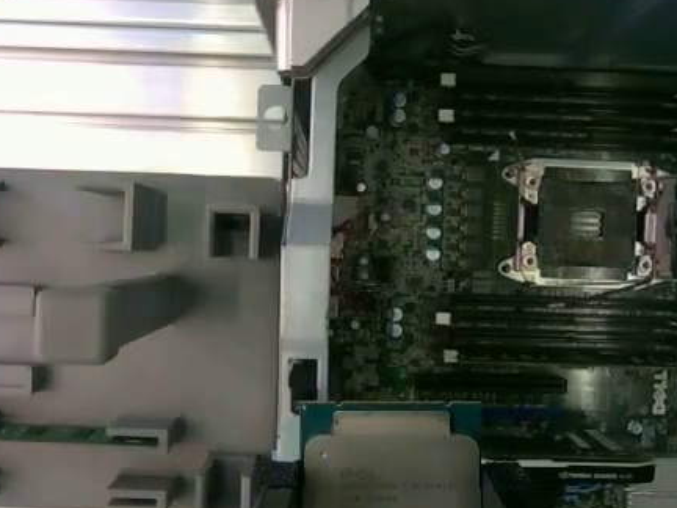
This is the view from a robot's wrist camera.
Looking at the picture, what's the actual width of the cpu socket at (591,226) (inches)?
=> Somewhere near 3.4 inches.
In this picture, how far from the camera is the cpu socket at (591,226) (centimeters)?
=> I'd estimate 36.7 centimeters.
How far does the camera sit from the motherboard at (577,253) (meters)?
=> Approximately 0.368 meters.
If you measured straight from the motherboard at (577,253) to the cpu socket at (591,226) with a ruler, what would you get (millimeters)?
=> Estimated: 18 millimeters.
